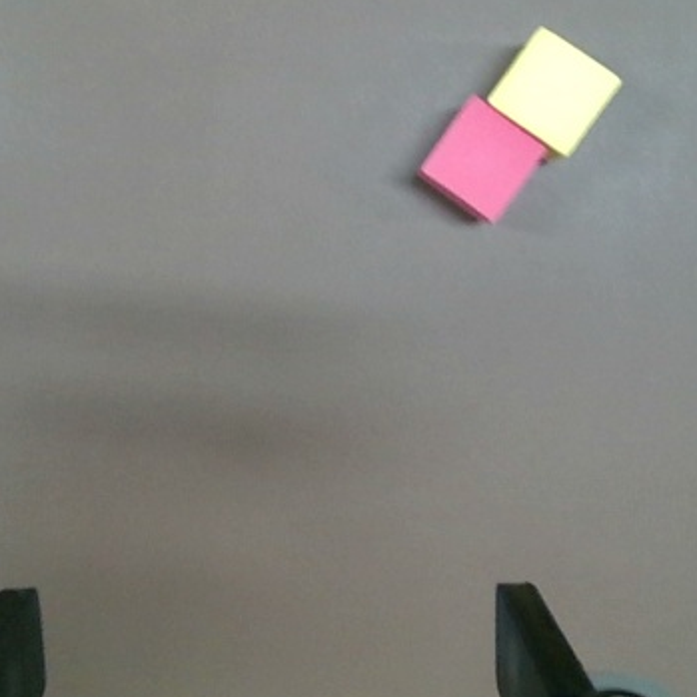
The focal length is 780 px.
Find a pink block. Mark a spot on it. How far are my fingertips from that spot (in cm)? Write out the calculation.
Where the fingertips would meet: pixel (271, 596), depth ≈ 16.4 cm
Pink block: pixel (484, 160), depth ≈ 50.5 cm
Forward = object depth - fingertip depth = 50.5 - 16.4 = 34.1 cm
Right of the fingertips ≈ 11.7 cm
Down from the fingertips ≈ -16.0 cm
Distance = √(forward² + right² + down²) = √(34.1² + 11.7² + (-16.0)²) = 39.4 cm
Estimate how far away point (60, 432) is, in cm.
61.2
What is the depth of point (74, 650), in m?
0.64
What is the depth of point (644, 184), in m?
0.55
